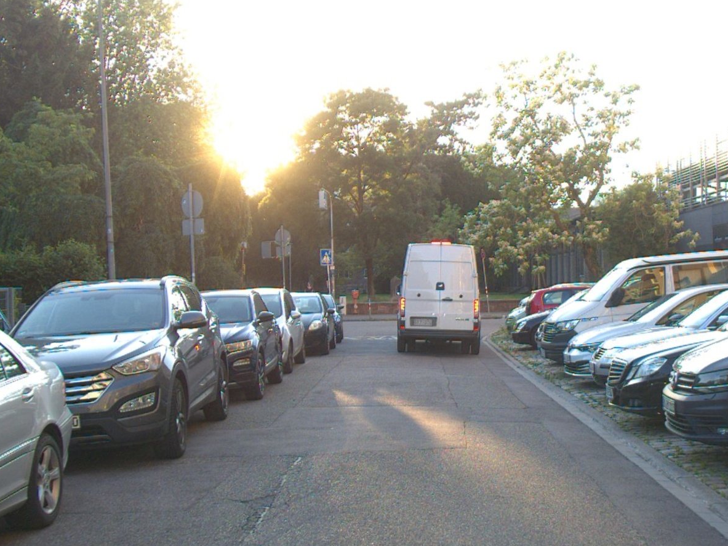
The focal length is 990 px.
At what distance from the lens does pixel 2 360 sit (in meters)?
6.58

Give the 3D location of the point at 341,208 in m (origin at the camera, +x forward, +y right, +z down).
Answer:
(69.28, -1.54, -4.27)

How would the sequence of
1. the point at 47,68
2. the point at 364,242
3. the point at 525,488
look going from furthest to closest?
1. the point at 364,242
2. the point at 47,68
3. the point at 525,488

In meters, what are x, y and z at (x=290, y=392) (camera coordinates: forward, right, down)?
(15.13, -1.10, 1.72)

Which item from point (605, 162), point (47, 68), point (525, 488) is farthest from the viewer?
point (605, 162)

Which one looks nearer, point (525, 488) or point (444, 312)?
point (525, 488)

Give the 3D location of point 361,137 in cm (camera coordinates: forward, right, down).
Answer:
(7030, -13, -909)

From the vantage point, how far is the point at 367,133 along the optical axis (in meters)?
70.3

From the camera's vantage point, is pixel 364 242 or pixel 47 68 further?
pixel 364 242

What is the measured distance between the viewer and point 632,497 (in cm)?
732

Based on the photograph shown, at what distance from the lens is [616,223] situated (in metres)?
59.6

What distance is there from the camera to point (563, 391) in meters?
15.2

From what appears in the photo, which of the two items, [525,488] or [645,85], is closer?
[525,488]

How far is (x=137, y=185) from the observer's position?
3083 cm

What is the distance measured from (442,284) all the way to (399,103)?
5062 cm

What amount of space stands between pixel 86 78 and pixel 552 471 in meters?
33.0

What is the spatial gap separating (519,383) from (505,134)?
36.7 metres

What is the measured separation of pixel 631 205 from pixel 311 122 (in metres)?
25.8

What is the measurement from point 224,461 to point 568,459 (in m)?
3.10

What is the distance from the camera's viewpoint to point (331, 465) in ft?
28.3

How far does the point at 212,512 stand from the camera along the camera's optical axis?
714cm

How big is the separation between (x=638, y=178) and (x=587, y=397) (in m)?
39.5

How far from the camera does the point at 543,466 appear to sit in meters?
8.55
